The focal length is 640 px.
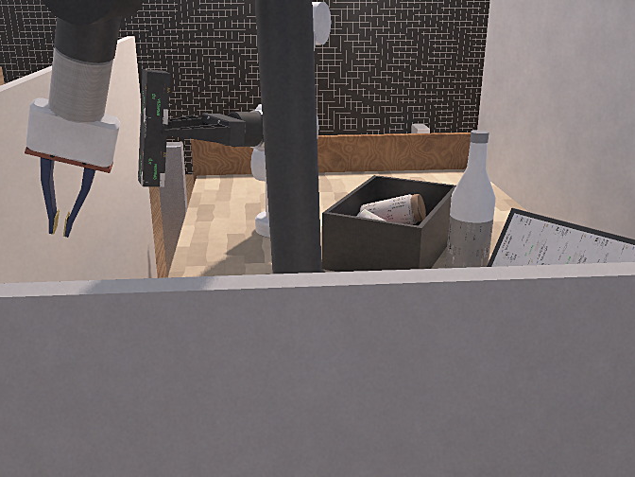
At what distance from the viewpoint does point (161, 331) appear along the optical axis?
1.288ft

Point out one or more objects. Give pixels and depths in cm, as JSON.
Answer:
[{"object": "bottle", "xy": [471, 210], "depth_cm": 110.9}, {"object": "jar", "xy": [399, 209], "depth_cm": 136.2}, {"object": "box", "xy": [153, 128], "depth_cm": 100.8}]

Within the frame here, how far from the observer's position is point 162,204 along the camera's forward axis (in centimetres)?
255.1

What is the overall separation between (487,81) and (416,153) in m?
0.292

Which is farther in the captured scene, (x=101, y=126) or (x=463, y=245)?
(x=463, y=245)

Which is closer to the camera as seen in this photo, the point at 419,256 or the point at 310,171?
the point at 310,171

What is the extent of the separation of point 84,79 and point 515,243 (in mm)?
761

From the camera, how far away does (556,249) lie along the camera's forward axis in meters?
1.058

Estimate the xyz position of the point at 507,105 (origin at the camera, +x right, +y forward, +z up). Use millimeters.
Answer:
(517, 1751, 361)

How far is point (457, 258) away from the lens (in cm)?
115.0

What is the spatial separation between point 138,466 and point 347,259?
863 millimetres

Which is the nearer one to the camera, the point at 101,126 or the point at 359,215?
the point at 101,126

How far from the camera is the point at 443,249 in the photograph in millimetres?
1386

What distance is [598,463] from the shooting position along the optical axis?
46.4cm

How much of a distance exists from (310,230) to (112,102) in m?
0.962

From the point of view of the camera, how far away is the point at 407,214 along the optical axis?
1356mm

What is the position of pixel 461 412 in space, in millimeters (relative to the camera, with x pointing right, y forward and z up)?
(98, 436, -118)

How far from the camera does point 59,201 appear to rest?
1.061m
